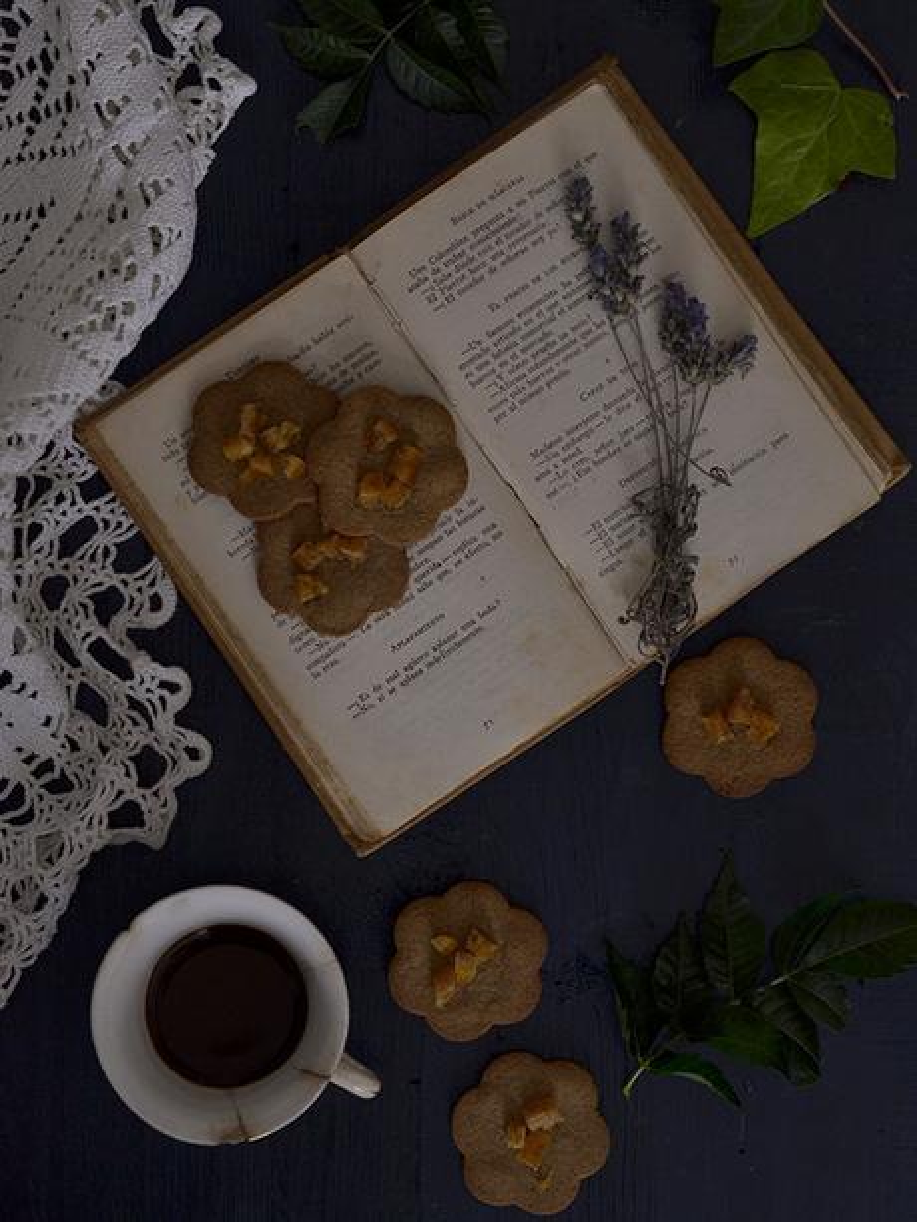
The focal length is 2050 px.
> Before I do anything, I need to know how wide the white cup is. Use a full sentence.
The width across the white cup works out to 8.8 cm.
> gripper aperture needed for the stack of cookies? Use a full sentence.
To grasp the stack of cookies, the gripper must open about 9.1 cm.
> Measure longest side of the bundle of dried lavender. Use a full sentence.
The longest visible dimension of the bundle of dried lavender is 17.7 cm.
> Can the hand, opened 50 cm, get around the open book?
yes
